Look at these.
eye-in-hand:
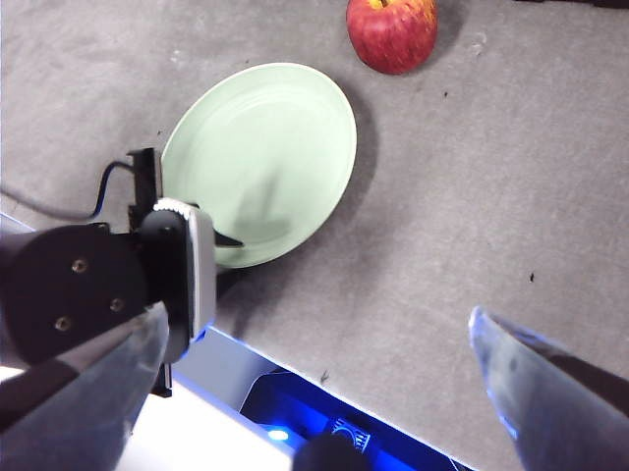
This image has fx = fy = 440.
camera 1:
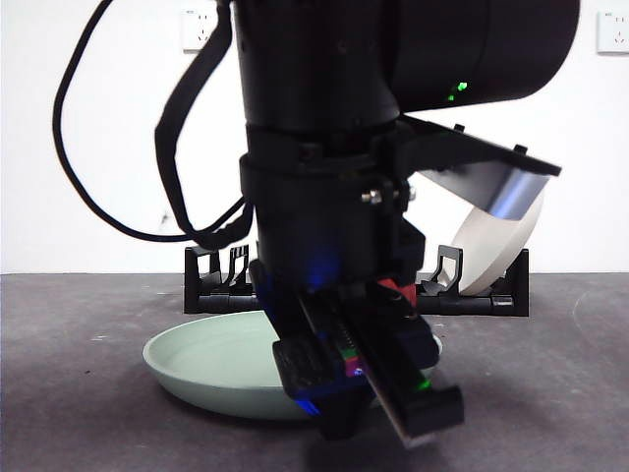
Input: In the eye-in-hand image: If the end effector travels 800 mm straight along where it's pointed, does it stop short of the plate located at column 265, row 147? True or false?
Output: False.
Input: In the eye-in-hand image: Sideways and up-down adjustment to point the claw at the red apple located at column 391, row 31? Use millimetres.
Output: right 53, then up 94
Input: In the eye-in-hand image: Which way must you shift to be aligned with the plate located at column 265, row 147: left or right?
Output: left
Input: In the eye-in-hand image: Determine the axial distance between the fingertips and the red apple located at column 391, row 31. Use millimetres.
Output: 257
